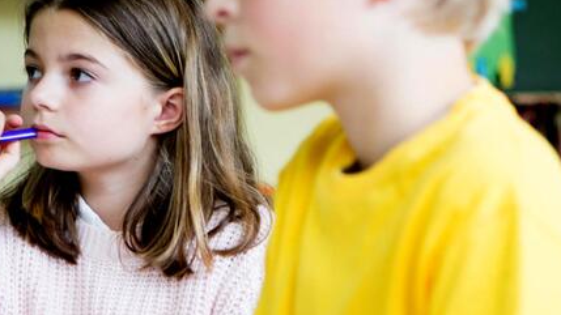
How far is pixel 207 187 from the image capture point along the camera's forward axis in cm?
179

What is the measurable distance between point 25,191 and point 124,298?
0.63ft

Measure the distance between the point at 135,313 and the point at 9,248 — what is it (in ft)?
0.56

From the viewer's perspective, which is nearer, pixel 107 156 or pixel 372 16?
pixel 372 16

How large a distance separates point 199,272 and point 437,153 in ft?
3.09

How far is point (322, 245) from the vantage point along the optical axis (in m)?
0.85

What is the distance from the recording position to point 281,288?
2.93 feet

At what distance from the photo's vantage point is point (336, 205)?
84cm

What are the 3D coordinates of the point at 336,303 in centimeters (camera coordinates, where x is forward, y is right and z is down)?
(83, 3, 8)

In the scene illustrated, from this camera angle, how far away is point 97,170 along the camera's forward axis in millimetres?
1769

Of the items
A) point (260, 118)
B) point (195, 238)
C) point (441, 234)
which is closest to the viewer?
point (441, 234)

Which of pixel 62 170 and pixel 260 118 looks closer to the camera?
pixel 62 170

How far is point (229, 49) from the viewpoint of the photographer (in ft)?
2.73

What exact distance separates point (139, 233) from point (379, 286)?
0.97 meters

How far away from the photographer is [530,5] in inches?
240

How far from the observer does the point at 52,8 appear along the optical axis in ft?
5.81

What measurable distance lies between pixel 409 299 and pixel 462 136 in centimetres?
9

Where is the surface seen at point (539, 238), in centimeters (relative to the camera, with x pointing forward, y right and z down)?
(73, 13, 4)

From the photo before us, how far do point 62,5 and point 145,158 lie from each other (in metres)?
0.21

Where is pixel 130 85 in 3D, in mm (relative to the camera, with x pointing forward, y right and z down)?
(1759, -180, -86)

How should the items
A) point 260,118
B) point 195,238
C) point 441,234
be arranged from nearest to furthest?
point 441,234, point 195,238, point 260,118

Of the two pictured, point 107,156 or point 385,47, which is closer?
point 385,47

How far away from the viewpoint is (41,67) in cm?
174
